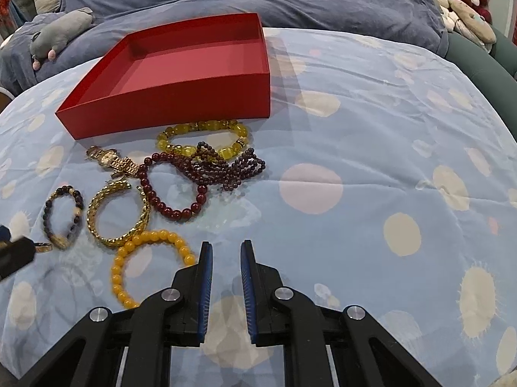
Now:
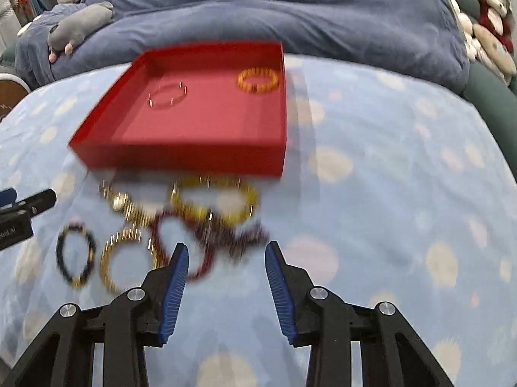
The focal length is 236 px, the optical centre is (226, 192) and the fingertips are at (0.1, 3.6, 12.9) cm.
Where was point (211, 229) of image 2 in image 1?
[203, 165]
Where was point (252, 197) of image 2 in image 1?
[242, 133]
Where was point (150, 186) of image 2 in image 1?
[137, 141]
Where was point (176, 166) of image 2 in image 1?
[162, 121]
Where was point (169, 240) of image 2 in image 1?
[159, 183]
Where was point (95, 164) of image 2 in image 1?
[83, 133]
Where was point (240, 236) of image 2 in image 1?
[234, 167]
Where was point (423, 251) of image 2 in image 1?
[428, 173]
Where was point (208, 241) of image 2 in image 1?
[200, 178]
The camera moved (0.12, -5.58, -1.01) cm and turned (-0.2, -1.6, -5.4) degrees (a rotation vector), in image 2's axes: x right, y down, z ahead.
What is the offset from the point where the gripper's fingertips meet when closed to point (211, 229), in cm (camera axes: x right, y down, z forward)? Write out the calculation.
Same point in image 1: (203, 165)
Lens distortion: small
Corrected for the turn = (203, 165) rotated by (0.2, 1.6, 5.4) degrees = (212, 162)
Disparity in y = 162 - 229 = -67 px
Pixels from centre = 162 - 192 = -30 px
Depth = (focal length * move down - pixels from centre * move ahead) / disparity = (236 * (-5.58) - (-30) * (-1.01)) / (-67) = (-1316.88 - 30.3) / (-67) = -1347.18 / (-67) = 20.1 cm
Right of the camera = (x - centre x) * depth / focal length = (211 - 226) * 20.1 / 236 = -1.3 cm
Down from the camera = (y - centre y) * depth / focal length = (229 - 192) * 20.1 / 236 = 3.2 cm
From the fingertips = (right, down, depth) - fingertips = (-1.3, 3.2, 20.1) - (0.1, 3.6, 12.9) = (-1.4, -0.4, 7.2) cm
If I closed now, would that point be between the fingertips? no
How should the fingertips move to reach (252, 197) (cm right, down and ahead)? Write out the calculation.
Same point in image 1: (242, 133)
Lens distortion: small
Corrected for the turn = (242, 133) rotated by (0.2, 1.6, 5.4) degrees = (254, 134)
Disparity in y = 134 - 197 = -63 px
Pixels from centre = 134 - 192 = -58 px
Depth = (focal length * move down - pixels from centre * move ahead) / disparity = (236 * (-5.58) - (-58) * (-1.01)) / (-63) = (-1316.88 - 58.58) / (-63) = -1375.46 / (-63) = 21.8 cm
Right of the camera = (x - centre x) * depth / focal length = (252 - 226) * 21.8 / 236 = 2.4 cm
Down from the camera = (y - centre y) * depth / focal length = (197 - 192) * 21.8 / 236 = 0.5 cm
From the fingertips = (right, down, depth) - fingertips = (2.4, 0.5, 21.8) - (0.1, 3.6, 12.9) = (2.3, -3.1, 8.9) cm
If I closed now, would that point be between the fingertips? no
